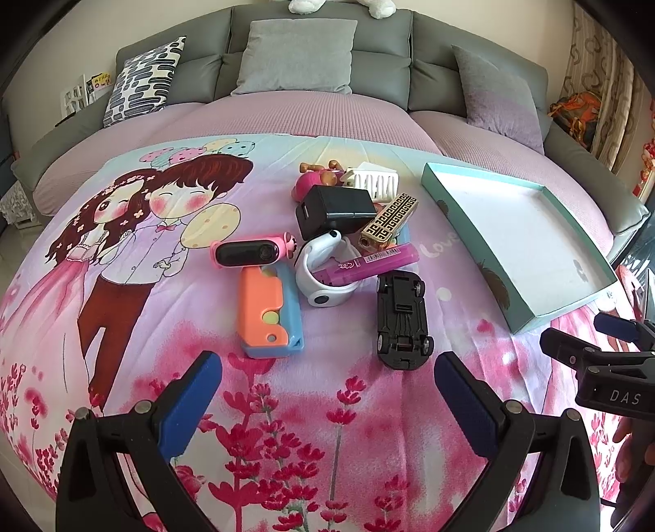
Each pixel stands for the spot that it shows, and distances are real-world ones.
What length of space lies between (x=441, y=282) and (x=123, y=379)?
26.4 cm

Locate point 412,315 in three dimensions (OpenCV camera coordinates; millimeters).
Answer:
(57, 22, 157)

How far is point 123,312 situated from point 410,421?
0.747 feet

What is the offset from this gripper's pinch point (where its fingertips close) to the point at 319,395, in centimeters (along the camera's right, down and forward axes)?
(-0.4, 3.3, 0.9)

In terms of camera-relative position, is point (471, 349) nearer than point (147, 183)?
Yes

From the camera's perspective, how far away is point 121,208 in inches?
9.25

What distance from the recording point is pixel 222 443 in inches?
4.41

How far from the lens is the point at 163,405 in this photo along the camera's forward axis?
0.06 meters

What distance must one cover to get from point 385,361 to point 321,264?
83 millimetres

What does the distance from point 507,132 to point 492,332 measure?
0.91 metres

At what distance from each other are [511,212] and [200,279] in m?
0.40

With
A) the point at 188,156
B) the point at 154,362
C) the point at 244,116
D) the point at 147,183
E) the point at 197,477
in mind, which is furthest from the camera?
the point at 244,116

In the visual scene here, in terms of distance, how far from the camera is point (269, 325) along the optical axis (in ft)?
0.48

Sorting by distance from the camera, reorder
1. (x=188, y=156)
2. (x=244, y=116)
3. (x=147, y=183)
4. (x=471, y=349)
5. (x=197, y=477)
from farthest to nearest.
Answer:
(x=244, y=116) → (x=188, y=156) → (x=147, y=183) → (x=471, y=349) → (x=197, y=477)

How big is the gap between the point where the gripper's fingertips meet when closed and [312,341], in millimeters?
33

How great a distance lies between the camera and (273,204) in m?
0.25

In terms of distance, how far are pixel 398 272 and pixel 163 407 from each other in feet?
0.53

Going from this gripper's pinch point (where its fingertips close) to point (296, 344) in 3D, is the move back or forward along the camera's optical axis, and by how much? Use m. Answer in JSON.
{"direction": "forward", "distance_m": 0.021}

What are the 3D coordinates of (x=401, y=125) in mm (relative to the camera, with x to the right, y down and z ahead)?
(178, -371, 492)

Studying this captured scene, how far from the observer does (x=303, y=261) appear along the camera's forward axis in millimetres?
168

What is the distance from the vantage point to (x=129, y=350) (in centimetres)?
13.9

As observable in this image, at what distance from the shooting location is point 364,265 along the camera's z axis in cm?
17.2

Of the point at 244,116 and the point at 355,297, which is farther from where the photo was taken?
the point at 244,116

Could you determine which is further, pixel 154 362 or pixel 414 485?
pixel 154 362

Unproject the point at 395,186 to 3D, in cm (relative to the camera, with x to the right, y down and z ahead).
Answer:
(6.8, -9.4, 22.9)

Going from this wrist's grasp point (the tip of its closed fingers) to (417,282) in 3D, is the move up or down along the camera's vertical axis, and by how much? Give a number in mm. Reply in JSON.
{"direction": "up", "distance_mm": 34}

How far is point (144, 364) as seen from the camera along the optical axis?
0.14 meters
